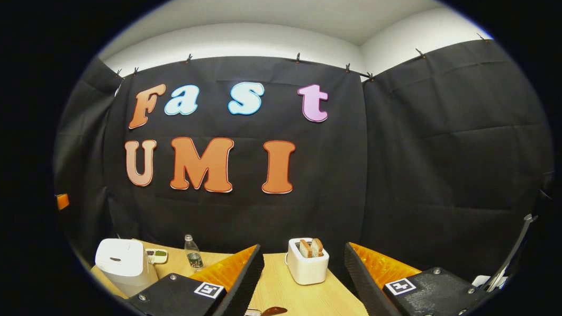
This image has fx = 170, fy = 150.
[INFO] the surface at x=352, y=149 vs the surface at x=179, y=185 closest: surface at x=179, y=185
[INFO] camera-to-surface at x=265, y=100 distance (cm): 91
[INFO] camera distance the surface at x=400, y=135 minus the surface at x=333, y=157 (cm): -21
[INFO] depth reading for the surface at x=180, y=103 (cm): 83
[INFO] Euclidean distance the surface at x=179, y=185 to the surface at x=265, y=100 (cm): 71
